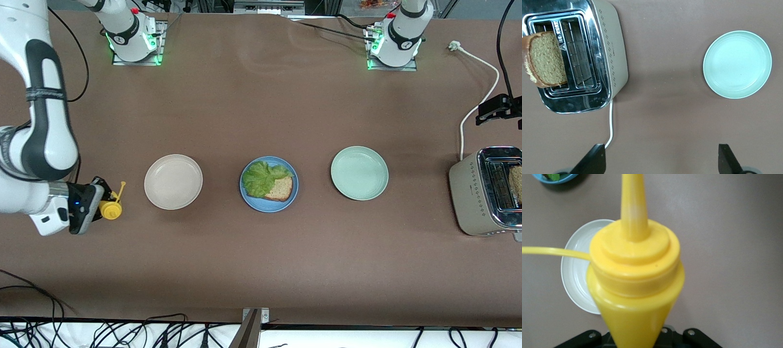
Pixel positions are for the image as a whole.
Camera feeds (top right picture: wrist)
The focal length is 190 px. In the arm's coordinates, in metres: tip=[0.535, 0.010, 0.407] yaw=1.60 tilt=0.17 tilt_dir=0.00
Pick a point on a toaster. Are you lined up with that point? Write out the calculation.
Toaster: at (611, 48)
Spot straight below the gripper: (671, 60)
Error right in the picture ≈ -0.128 m
Error up in the picture ≈ 0.056 m
Picture right, in the arm's axes = (cos(yaw), sin(yaw)) = (cos(1.60), sin(1.60)) = (-0.029, 1.000)
Picture up, in the arm's axes = (-sin(yaw), cos(yaw)) = (-1.000, -0.029)
Move = error right × picture right + error up × picture up = -0.128 × (-0.029, 1.000) + 0.056 × (-1.000, -0.029) = (-0.052, -0.130) m
Target = tip + move = (0.535, 0.010) + (-0.052, -0.130) = (0.483, -0.120) m
Length of the move = √((-0.052)² + (-0.130)²) = 0.140 m
Lined up (within 0.02 m)? 0.140 ≥ 0.02, so no
